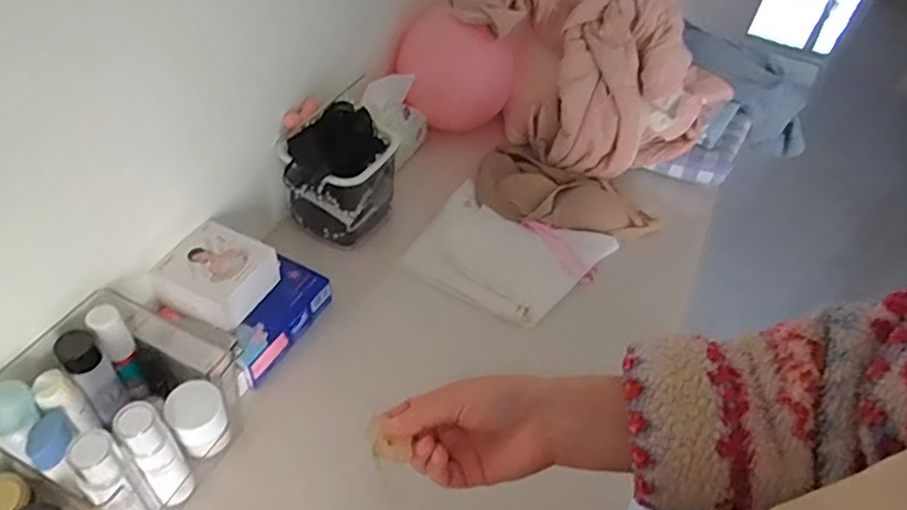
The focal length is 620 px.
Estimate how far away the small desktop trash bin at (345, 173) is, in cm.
90.5
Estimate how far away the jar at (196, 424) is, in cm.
68.2
